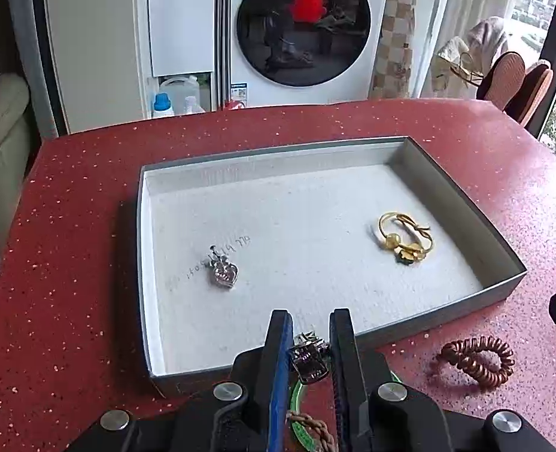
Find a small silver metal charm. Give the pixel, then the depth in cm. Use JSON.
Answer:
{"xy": [310, 355], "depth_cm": 11.4}

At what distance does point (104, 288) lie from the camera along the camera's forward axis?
275 mm

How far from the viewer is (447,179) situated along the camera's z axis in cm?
33.9

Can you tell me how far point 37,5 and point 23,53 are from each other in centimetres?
15.0

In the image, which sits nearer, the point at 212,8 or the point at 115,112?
the point at 115,112

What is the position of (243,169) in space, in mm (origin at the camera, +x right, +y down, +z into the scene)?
(-34, -56, 362)

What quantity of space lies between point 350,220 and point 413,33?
1360 millimetres

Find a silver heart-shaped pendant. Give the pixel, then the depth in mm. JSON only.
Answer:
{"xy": [224, 273], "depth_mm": 278}

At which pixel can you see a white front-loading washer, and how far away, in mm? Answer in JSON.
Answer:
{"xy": [308, 13], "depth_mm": 1146}

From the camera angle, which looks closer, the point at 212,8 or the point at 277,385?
the point at 277,385

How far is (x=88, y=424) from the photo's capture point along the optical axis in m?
0.19

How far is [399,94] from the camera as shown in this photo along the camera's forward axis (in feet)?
4.85

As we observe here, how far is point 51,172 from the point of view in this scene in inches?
15.14

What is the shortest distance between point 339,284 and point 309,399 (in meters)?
0.10

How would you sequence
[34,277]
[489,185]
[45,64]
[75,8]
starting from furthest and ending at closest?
[45,64], [75,8], [489,185], [34,277]

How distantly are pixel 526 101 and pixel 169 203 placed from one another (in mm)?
1069

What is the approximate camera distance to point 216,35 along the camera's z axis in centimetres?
99.0

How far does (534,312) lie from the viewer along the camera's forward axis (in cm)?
26.3

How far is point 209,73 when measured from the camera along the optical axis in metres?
1.30

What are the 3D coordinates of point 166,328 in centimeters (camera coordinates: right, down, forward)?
(-8.0, 7.3, 24.8)
